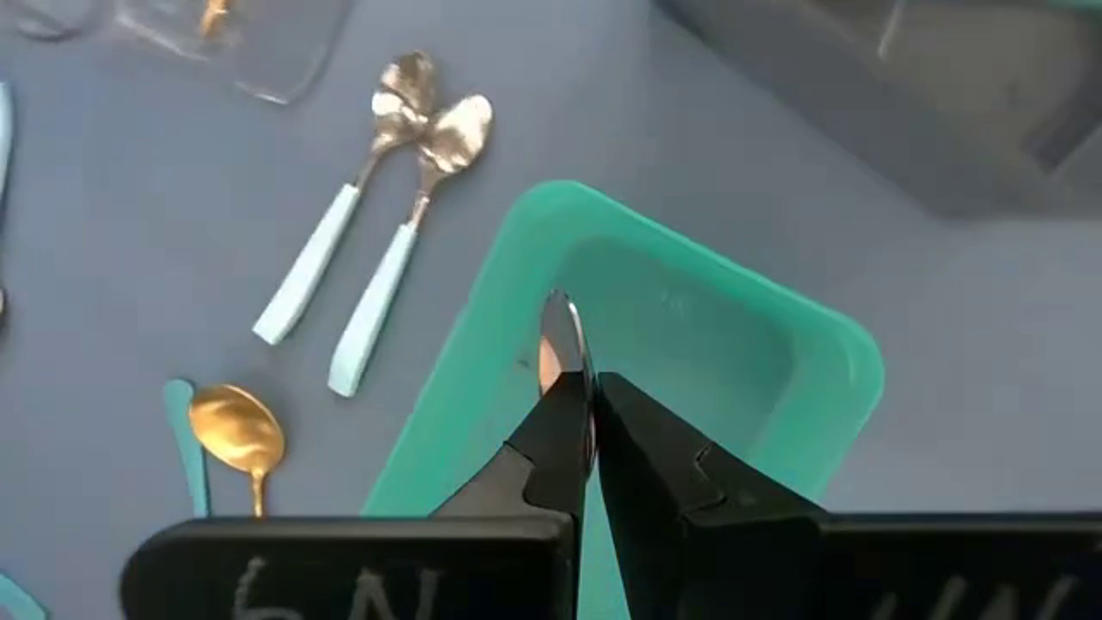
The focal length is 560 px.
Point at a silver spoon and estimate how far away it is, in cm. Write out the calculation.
Location: (457, 131)
Opposite edges: (329, 377), (477, 94)
Size in the image = √((477 − 329)² + (377 − 94)²) = 319 px
Physical size ≈ 15.0 cm
Distance from the camera = focal length × physical size / size in the image = 560 × 15.0 / 319 = 26.3 cm
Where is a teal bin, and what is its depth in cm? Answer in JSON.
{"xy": [763, 367], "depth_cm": 23.1}
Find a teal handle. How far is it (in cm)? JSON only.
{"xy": [178, 390], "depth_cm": 29.9}
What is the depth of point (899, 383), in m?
0.22
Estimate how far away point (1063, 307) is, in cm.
20.8
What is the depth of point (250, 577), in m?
0.03
